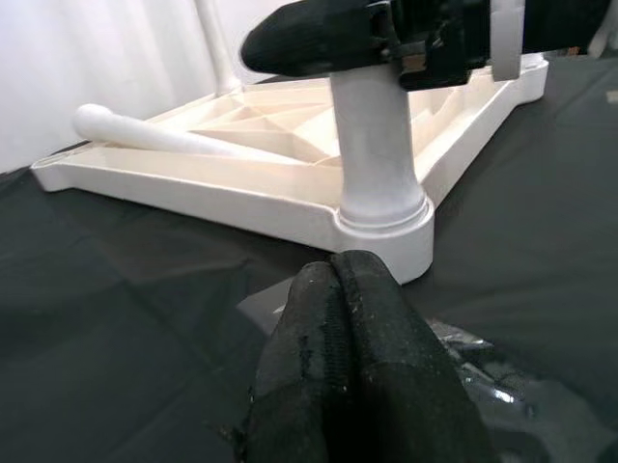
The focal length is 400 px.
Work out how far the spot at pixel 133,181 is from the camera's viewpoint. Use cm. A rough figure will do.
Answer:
38 centimeters
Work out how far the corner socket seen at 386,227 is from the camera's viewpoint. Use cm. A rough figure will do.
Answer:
20 centimeters
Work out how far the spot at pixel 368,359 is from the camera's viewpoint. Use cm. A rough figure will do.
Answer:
6 centimeters
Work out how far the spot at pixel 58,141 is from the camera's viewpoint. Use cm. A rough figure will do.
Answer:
68 centimeters
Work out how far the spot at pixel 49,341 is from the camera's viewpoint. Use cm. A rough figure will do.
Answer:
23 centimeters
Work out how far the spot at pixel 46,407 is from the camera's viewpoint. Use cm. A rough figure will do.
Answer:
18 centimeters
